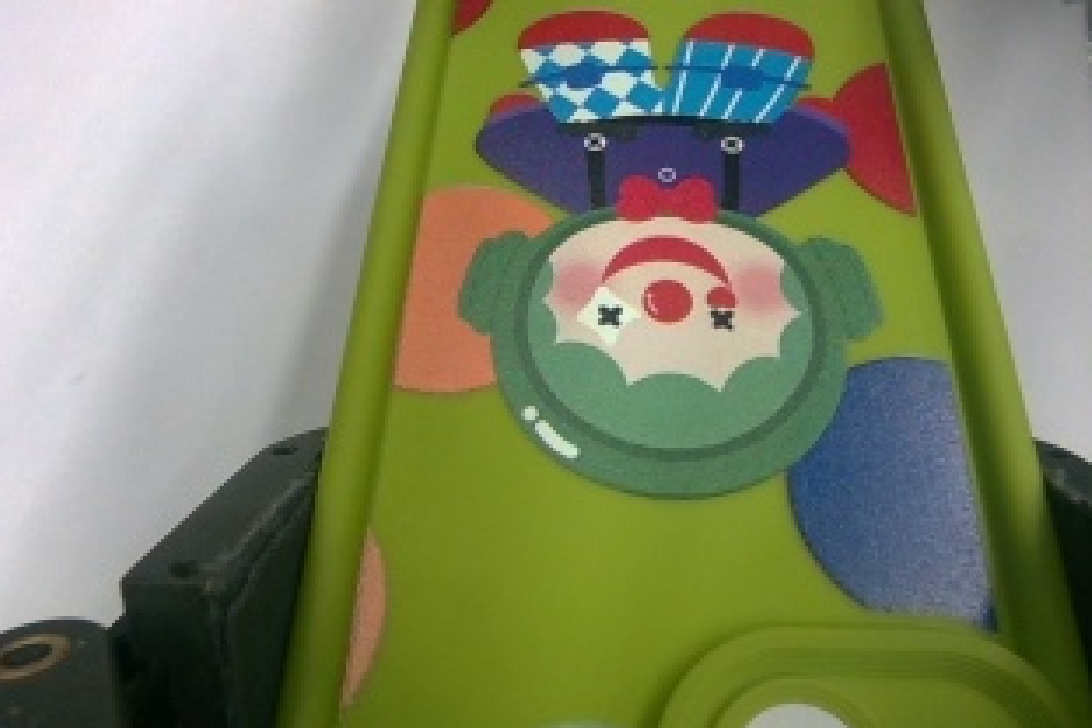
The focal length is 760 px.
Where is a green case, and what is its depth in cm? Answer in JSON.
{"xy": [687, 617], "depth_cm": 6.8}
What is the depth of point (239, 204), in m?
0.198
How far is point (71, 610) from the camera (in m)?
0.156
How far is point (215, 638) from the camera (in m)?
0.060
